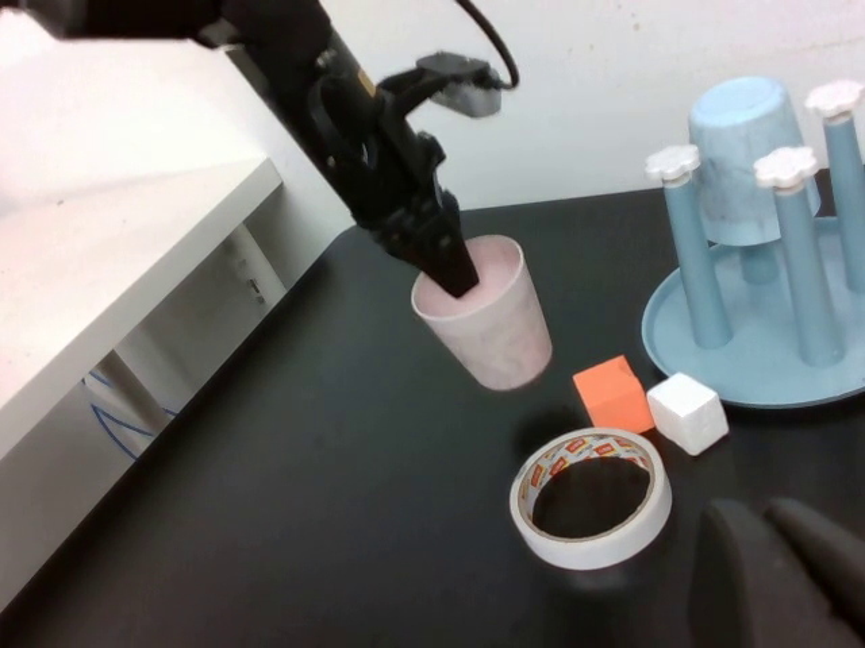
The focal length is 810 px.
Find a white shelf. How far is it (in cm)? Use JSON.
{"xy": [122, 270], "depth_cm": 88.7}
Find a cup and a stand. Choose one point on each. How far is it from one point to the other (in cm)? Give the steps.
Cup: at (489, 321), depth ≈ 49.2 cm
Stand: at (703, 367), depth ≈ 50.0 cm
Gap across the image ≈ 13.3 cm
Depth gap = 50.0 - 49.2 = 0.8 cm
Distance = √(gap across the image² + depth gap²) = √(13.3² + 0.8²) = 13.3 cm
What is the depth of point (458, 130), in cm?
82.4
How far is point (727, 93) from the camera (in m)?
0.472
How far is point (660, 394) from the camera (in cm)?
45.9
